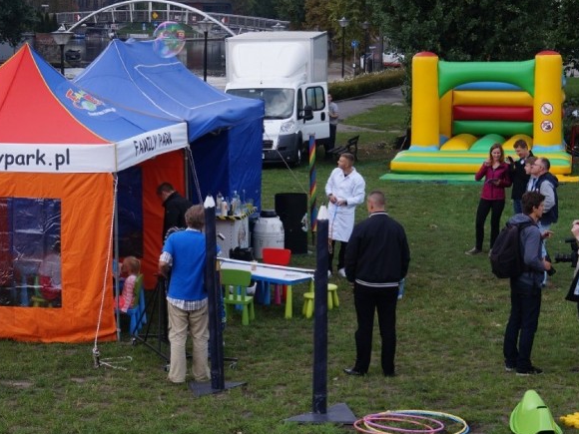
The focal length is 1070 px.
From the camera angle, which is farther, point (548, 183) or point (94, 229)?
point (548, 183)

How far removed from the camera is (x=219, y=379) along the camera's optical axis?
8.96 metres

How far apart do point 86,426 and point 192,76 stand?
26.5 ft

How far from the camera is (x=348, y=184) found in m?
13.1

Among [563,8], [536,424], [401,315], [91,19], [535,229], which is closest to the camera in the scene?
[536,424]

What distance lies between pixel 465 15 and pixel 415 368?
1898 cm

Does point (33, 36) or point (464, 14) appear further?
point (33, 36)

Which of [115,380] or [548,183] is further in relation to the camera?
[548,183]

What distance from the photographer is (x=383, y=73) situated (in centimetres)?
5540

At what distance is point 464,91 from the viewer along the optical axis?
24986 mm

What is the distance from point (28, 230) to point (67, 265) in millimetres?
532

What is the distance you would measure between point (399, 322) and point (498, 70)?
13.1 meters

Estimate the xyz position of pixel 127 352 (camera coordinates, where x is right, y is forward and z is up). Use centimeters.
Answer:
(-154, 1020, -129)

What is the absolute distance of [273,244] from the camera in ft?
47.4

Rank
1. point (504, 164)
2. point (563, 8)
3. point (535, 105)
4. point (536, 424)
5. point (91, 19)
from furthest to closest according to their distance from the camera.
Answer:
point (91, 19), point (563, 8), point (535, 105), point (504, 164), point (536, 424)

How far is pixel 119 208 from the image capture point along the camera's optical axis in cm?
1298

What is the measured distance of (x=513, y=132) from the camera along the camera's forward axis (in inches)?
964

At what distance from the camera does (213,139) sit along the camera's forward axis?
47.9 feet

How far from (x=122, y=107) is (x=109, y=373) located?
385cm

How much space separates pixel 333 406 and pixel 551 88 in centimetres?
1632

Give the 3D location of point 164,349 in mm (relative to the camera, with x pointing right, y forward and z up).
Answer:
(-1205, 10321, -1277)

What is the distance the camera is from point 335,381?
9.19 metres

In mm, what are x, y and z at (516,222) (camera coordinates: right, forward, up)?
(1924, 9063, -51)
